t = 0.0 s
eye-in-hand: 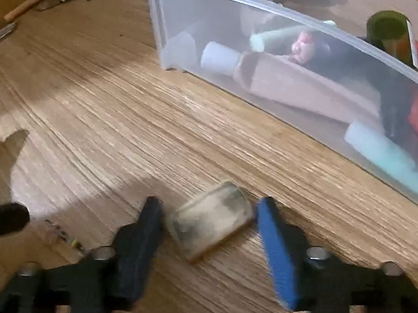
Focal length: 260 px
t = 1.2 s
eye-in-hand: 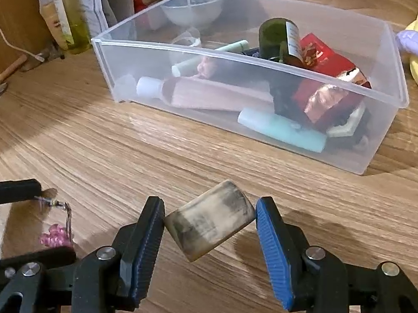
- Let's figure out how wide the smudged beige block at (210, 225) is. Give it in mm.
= 25
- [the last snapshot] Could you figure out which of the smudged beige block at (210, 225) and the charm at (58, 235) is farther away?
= charm
